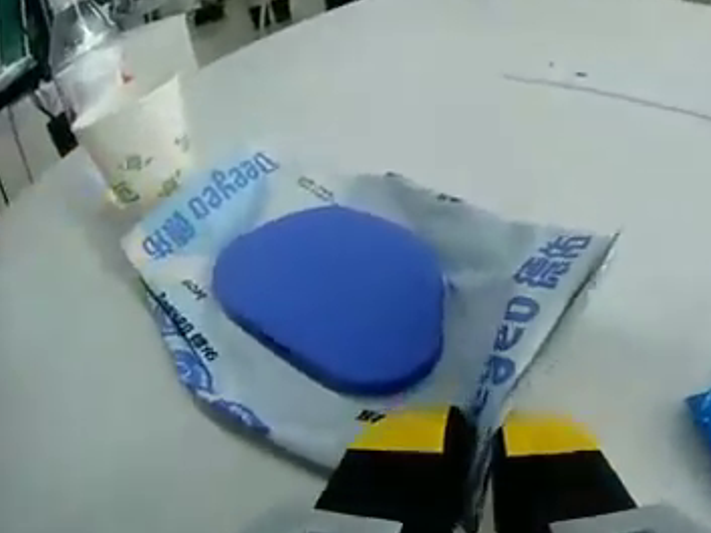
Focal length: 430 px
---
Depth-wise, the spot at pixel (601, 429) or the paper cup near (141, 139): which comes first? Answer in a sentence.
It's the spot at pixel (601, 429).
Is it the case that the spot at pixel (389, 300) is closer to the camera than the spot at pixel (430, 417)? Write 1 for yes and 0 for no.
0
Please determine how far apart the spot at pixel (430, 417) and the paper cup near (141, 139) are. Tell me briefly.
Around 0.198 m, point to point.
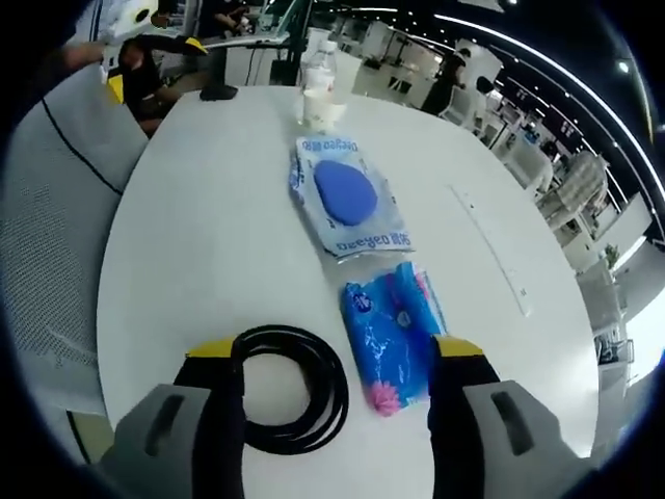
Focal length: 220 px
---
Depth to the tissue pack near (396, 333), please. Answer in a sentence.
I'd say 0.179 m.
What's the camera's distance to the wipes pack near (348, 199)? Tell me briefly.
Approximately 0.262 m.
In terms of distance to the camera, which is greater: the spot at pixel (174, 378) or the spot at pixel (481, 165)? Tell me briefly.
the spot at pixel (481, 165)
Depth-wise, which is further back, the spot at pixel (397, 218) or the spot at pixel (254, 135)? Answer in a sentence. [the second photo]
The spot at pixel (254, 135) is the farther one.
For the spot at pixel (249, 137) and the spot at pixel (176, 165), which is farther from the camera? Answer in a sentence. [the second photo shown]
The spot at pixel (249, 137) is the more distant one.
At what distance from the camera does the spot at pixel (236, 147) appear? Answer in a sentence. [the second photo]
I'd estimate 0.293 m.
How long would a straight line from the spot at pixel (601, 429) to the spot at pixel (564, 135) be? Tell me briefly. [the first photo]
approx 0.187 m
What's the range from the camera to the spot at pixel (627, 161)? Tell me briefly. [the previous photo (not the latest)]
Close to 0.197 m.
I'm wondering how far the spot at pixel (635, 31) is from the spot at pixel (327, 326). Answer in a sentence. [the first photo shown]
I get 0.509 m.
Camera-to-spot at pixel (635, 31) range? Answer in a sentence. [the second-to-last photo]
It's 0.375 m away.
